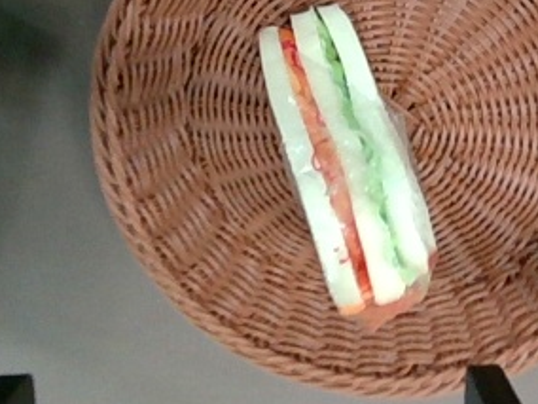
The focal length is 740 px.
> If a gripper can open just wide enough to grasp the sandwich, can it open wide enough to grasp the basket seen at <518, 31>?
no
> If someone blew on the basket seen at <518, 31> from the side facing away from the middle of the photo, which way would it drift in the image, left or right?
left
